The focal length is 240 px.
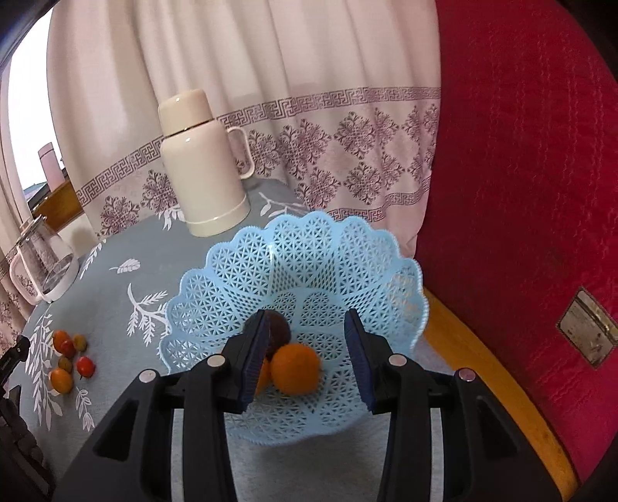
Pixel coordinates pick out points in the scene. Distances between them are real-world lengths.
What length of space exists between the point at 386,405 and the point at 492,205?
34.52 inches

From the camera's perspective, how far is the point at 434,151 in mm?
825

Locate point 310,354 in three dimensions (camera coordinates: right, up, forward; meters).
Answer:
(0.002, -0.071, 0.159)

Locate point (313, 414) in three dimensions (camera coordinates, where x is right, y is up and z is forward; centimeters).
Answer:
(0.4, -10.2, 12.6)

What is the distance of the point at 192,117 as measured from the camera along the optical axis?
0.289 meters

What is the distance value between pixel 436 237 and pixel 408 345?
0.965 m

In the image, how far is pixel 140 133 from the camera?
42.7cm

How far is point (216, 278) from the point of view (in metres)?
0.237

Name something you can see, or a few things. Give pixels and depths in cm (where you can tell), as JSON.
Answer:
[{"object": "dark brown fruit", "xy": [279, 332], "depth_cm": 17.9}, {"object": "cream thermos", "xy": [203, 170], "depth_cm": 33.0}, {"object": "glass kettle", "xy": [43, 263]}, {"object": "orange", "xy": [294, 368], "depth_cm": 14.8}]

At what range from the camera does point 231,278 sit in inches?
9.66

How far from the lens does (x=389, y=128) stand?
2.228 ft

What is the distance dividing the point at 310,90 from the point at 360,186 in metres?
0.343

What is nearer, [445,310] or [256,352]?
[256,352]

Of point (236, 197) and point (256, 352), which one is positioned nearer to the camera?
point (256, 352)

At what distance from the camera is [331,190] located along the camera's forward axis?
76.1 cm

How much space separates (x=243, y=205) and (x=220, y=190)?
0.180ft

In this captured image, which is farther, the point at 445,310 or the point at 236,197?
the point at 445,310

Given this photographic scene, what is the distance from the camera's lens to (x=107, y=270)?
14.06 inches
